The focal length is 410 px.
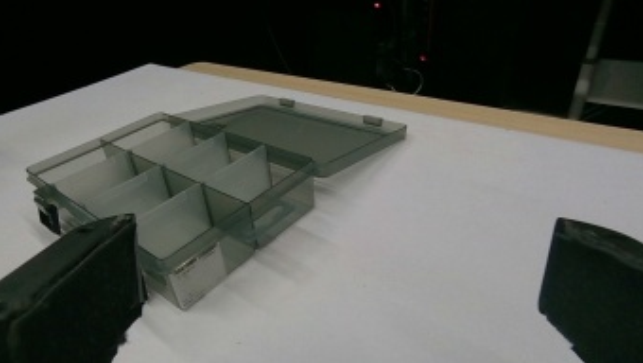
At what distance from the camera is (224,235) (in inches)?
9.24

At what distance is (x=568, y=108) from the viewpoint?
4.929 feet

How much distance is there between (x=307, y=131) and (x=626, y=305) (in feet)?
1.211

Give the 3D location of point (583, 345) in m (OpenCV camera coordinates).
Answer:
(0.048, 0.030, 0.077)

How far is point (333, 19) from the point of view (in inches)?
61.54

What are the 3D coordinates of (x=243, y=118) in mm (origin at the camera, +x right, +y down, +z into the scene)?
(-88, -71, 460)

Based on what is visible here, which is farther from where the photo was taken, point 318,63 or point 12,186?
point 318,63

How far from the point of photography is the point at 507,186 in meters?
0.315

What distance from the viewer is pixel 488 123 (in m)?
0.428

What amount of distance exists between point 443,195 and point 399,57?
1.499 m

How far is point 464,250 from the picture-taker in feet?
0.855

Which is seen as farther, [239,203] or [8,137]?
[8,137]

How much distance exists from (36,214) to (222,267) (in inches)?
8.08

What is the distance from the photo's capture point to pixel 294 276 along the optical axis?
254mm

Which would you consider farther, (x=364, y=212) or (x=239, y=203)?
(x=364, y=212)

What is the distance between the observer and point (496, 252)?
10.00 inches

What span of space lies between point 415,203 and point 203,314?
6.68 inches
